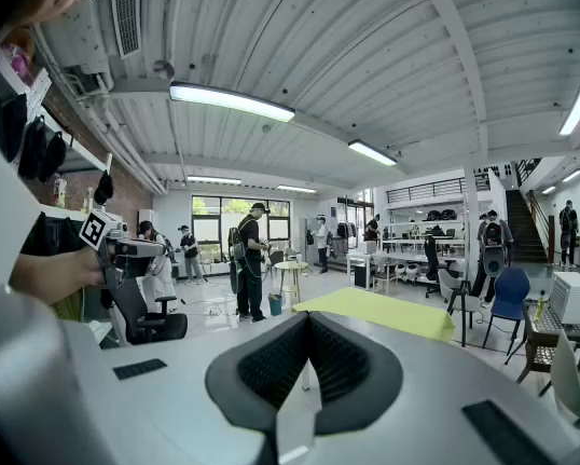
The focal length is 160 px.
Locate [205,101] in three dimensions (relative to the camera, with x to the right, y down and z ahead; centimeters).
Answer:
(-88.9, -130.8, 132.2)

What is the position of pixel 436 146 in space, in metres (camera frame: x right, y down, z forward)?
(3.003, -1.831, 2.395)

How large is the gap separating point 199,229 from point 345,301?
5.491 metres

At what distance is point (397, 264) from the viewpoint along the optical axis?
3.885 metres

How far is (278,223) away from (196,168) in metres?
3.501

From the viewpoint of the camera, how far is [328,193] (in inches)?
238.66

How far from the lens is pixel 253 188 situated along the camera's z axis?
19.300ft

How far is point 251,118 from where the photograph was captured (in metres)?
2.223

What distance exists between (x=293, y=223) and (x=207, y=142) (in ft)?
13.498

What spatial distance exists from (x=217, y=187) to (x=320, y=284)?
4.598 m

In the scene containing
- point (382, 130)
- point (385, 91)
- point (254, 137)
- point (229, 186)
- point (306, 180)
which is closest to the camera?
point (385, 91)

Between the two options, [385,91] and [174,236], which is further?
[174,236]

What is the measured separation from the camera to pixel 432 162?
10.183 feet

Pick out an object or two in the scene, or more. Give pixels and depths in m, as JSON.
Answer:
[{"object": "yellow sheet", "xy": [386, 310], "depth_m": 0.923}]

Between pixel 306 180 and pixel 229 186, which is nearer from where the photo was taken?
pixel 306 180

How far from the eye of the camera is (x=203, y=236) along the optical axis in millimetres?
5384

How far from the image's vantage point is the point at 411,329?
65.9 cm

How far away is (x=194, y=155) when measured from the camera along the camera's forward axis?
3277 mm
